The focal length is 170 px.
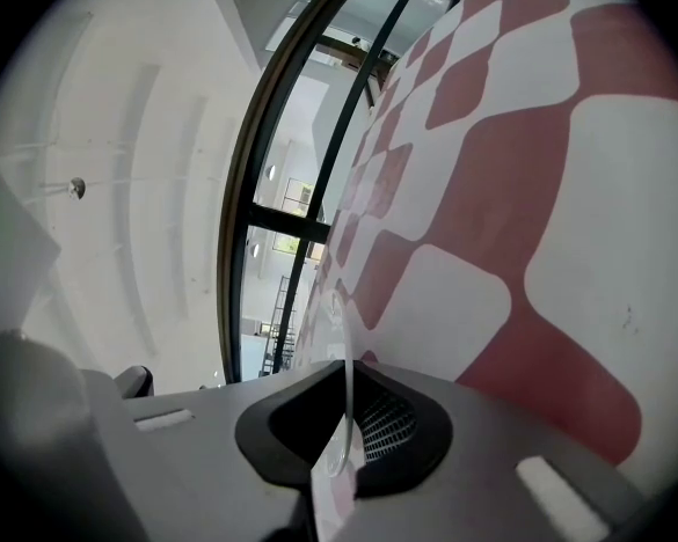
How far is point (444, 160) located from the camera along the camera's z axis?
3.75 inches

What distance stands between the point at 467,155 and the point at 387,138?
163 mm

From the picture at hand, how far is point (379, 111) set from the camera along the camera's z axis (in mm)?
256

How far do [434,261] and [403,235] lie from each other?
0.041m

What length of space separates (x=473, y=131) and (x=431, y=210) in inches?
2.27

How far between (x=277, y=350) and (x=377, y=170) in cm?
71.1

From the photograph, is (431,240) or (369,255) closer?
(431,240)

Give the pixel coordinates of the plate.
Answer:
(347, 425)

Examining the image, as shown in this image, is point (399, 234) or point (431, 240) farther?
point (399, 234)

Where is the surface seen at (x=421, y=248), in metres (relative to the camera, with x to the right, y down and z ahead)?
(0.053, -0.015, 0.106)

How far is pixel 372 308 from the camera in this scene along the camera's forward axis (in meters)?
0.149

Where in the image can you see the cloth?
[558, 203]

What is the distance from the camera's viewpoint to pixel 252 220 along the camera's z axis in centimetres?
44.0

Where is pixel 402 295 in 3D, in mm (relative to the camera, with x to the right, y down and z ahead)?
(43, 17, 114)

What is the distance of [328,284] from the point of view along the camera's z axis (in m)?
0.312

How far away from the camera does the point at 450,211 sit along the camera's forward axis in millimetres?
87

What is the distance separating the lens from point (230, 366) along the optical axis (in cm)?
63.1

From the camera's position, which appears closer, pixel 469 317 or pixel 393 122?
pixel 469 317

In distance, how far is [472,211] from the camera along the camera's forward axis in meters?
0.073
